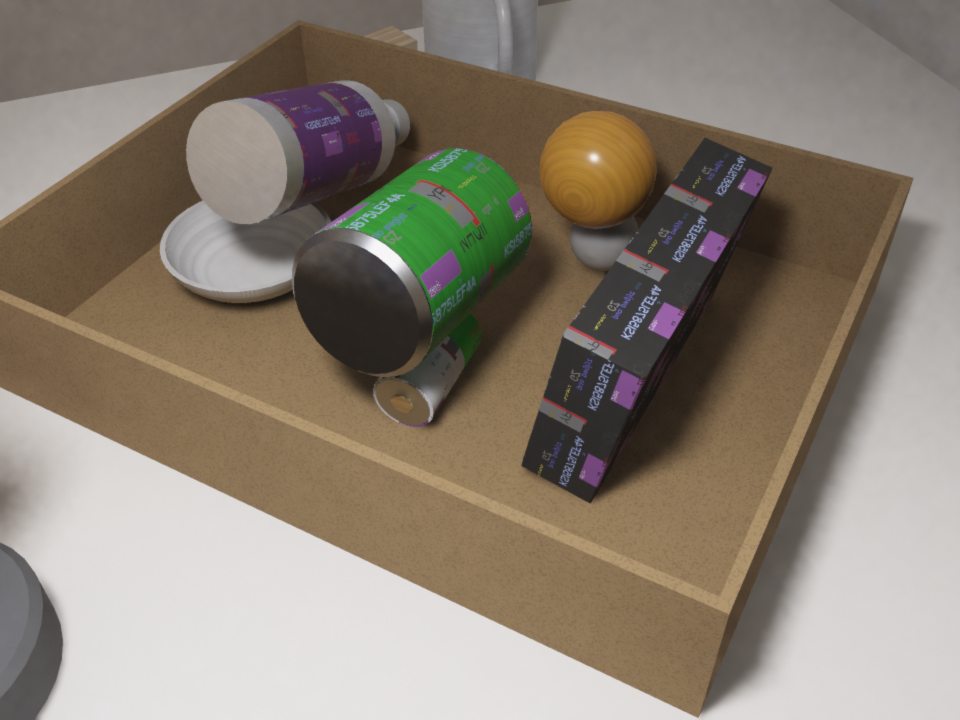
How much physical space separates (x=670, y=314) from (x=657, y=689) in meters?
0.15

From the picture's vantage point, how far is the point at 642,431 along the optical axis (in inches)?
19.81

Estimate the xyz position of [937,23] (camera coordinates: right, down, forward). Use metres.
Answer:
(0.340, -0.250, 0.752)

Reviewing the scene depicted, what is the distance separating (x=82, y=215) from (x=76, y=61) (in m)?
0.54

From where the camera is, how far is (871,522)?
465 mm

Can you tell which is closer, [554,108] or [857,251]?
[857,251]

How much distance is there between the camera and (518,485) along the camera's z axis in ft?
1.57

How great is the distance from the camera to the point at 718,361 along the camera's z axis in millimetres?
539

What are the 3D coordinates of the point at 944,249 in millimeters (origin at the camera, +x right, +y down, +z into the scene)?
(281, -67, 611)

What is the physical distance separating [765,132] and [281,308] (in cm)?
36.5

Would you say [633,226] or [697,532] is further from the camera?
[633,226]

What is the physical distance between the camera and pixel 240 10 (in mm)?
1042

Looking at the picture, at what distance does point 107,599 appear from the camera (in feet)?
1.44

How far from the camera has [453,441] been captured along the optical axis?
0.50 m

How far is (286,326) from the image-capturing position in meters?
0.56

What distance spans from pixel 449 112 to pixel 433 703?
0.39 m

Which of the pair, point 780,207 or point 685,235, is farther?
point 780,207
